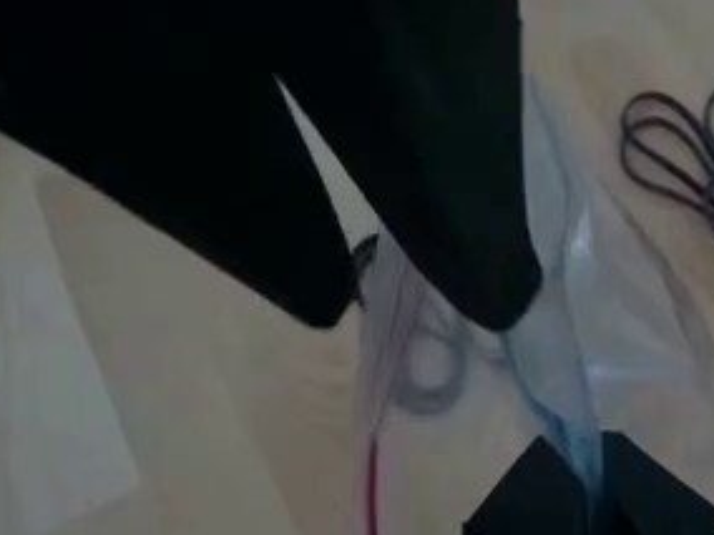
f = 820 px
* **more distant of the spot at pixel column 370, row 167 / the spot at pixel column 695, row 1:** The spot at pixel column 695, row 1.
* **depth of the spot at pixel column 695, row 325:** 28.1 centimetres.
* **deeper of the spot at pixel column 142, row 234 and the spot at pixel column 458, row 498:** The spot at pixel column 142, row 234.
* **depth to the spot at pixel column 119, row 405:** 31.5 centimetres.
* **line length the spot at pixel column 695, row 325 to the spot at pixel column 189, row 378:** 18.6 centimetres.
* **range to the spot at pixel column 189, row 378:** 31.4 centimetres.
